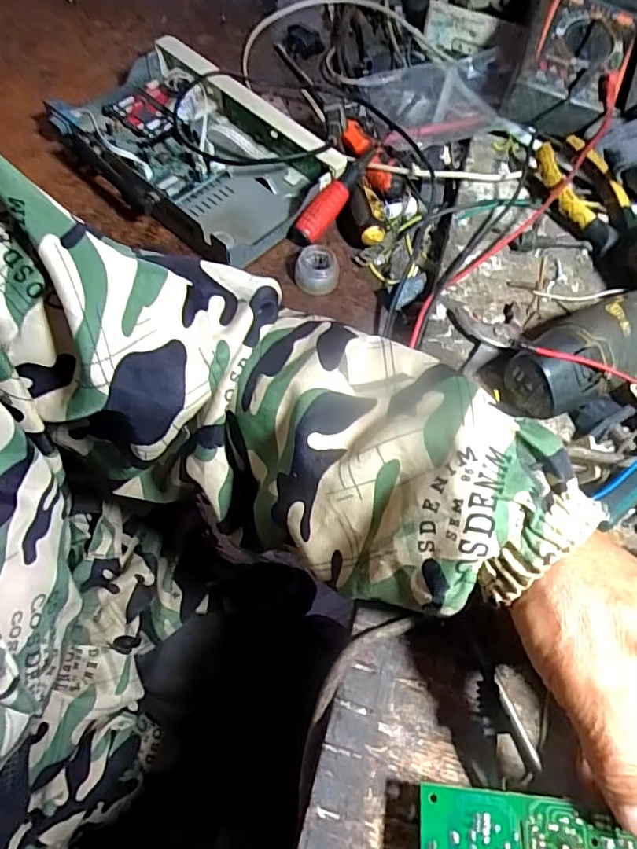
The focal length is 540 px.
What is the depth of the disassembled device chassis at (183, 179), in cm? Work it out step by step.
Opposite edges: (48, 102), (265, 253)
Physical size across the view ≈ 22.4 cm
Apparent size = sqrt((265 - 48)^2 + (253 - 102)^2) = 264 px
Distance = focal length * physical size / apparent size = 540 * 22.4 / 264 = 45.8 cm
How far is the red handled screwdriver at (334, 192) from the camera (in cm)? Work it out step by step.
Opposite edges: (376, 147), (294, 242)
Physical size across the view ≈ 10.4 cm
Apparent size = sqrt((376 - 294)^2 + (242 - 147)^2) = 125 px
Distance = focal length * physical size / apparent size = 540 * 10.4 / 125 = 44.9 cm
